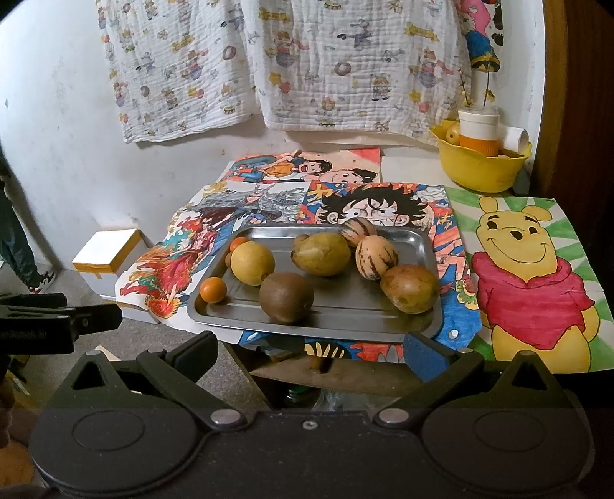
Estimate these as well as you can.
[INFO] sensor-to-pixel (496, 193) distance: 469mm
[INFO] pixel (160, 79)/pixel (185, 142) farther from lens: Pixel (185, 142)
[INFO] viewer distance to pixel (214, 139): 709mm
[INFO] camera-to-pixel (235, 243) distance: 413mm
